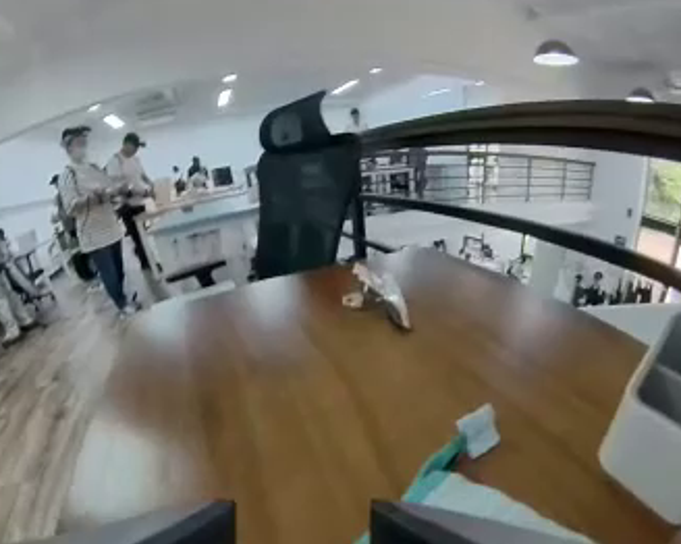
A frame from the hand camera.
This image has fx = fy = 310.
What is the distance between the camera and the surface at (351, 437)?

21.4 centimeters

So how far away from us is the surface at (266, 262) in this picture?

120.6 centimeters

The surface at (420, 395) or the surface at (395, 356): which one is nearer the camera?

the surface at (420, 395)

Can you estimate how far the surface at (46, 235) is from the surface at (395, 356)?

491.7 centimeters

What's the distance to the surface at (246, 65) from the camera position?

332.2 centimeters

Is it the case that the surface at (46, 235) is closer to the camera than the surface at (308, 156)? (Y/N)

N

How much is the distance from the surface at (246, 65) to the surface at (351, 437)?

414.4 centimeters

